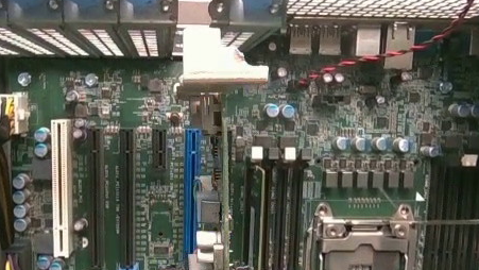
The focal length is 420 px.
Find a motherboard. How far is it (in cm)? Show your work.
Location: (297, 170)
Endpoints: (15, 189), (462, 186)
Apparent span = sqrt((462 - 15)**2 + (189 - 186)**2) = 447 px
Actual span ~ 29.2 cm
Distance = focal length * actual span / apparent span = 420 * 29.2 / 447 = 27.4 cm
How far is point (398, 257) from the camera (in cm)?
28.0
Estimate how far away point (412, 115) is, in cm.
27.2
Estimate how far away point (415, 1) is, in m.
0.192
